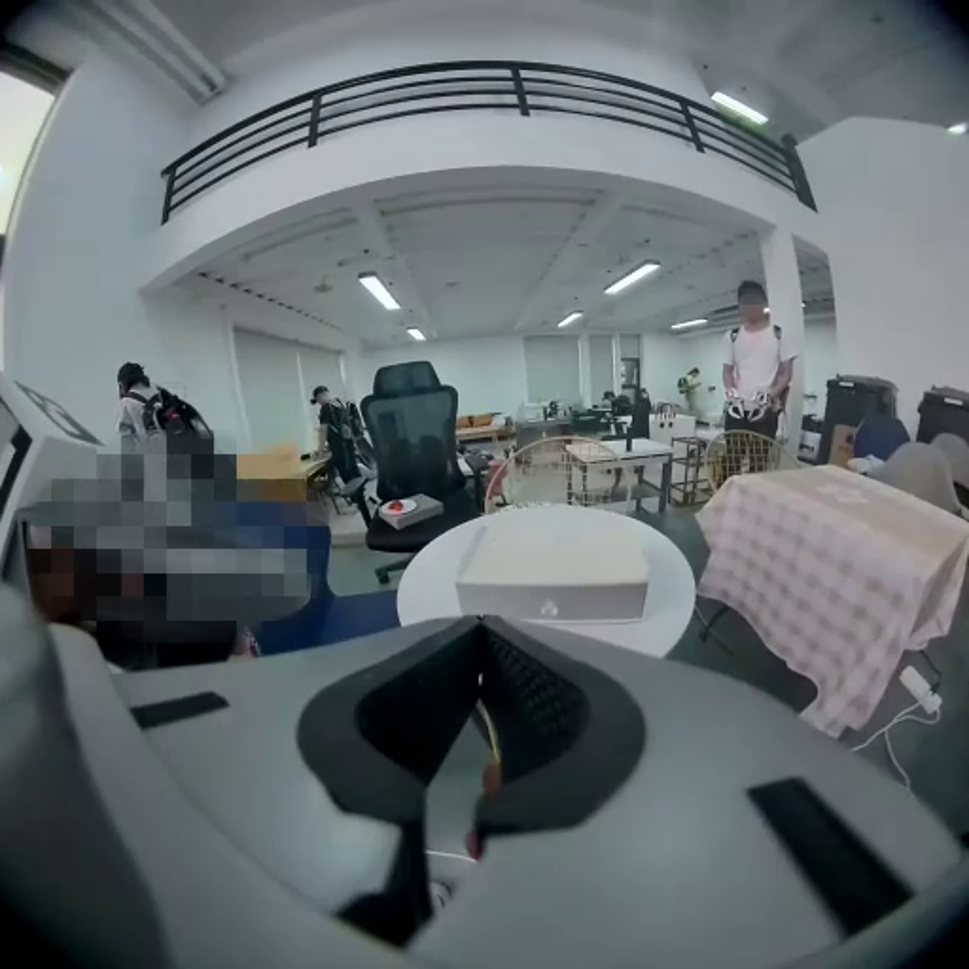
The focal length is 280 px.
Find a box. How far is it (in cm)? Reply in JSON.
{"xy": [525, 566], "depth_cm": 35.9}
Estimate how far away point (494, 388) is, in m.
5.83
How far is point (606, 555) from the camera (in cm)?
34.9
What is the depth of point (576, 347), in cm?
556.4
